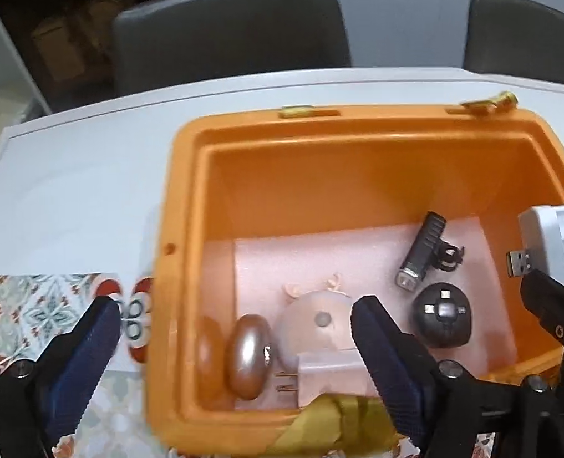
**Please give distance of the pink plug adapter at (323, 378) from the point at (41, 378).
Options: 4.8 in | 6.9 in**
6.9 in

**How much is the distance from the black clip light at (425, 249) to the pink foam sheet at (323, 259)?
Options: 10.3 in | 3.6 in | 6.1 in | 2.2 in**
3.6 in

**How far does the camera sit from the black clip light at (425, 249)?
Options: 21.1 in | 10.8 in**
10.8 in

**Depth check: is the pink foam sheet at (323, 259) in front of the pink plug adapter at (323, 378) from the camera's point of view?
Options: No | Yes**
No

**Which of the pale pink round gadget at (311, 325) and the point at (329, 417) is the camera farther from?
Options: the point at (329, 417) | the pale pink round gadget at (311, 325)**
the pale pink round gadget at (311, 325)

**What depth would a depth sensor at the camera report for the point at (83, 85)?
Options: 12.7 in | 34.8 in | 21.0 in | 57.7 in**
34.8 in

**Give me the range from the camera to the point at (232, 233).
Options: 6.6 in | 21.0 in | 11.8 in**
11.8 in

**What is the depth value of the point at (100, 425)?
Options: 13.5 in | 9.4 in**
9.4 in

